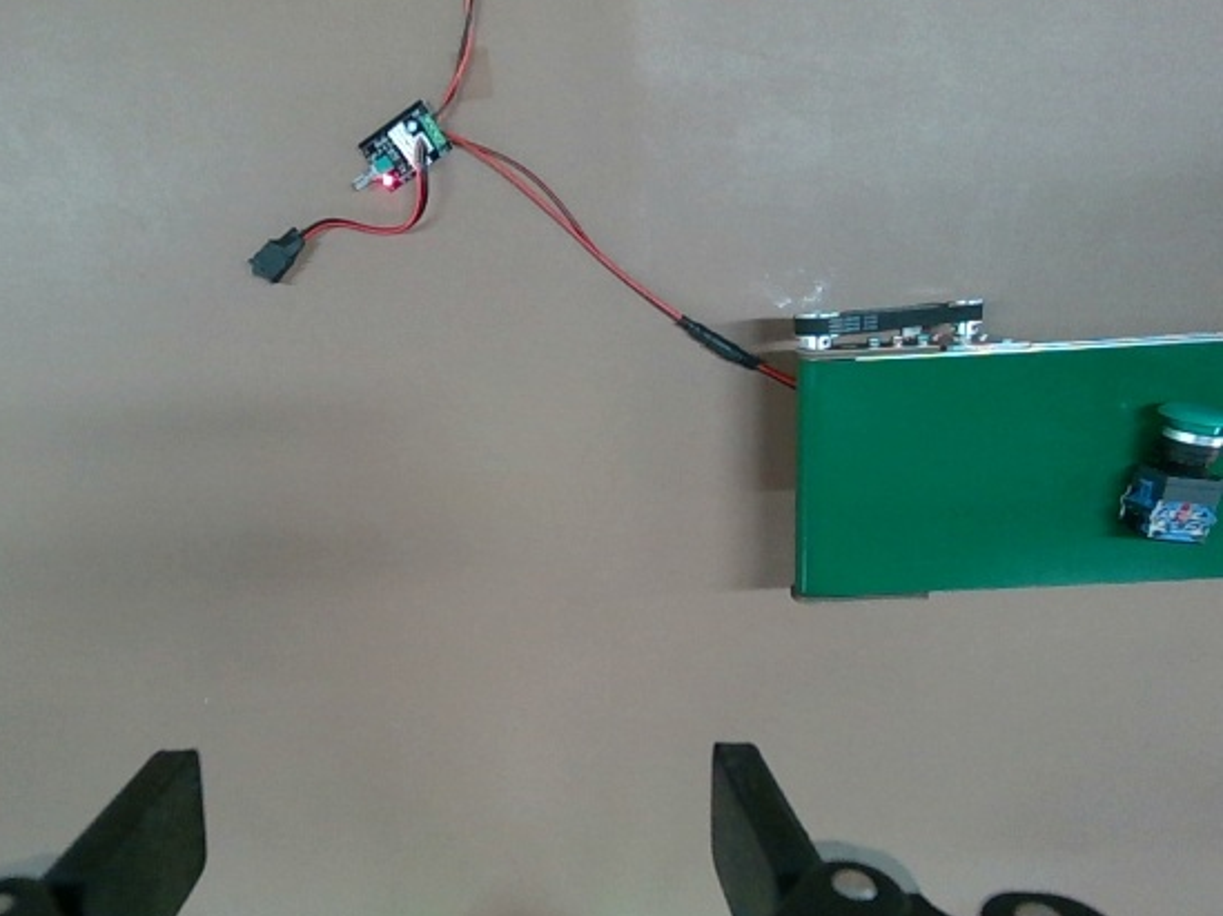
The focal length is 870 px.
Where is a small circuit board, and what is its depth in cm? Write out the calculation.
Pixel: (408, 139)
Opposite edges: (354, 184), (437, 124)
Size in pixels = sqrt((437 - 354)**2 + (184 - 124)**2) = 102 px
Physical size ~ 6.6 cm
Distance from the camera = focal length * physical size / size in pixels = 870 * 6.6 / 102 = 56.3 cm
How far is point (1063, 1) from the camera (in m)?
0.517
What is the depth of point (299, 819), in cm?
66.5
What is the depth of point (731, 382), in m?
0.578
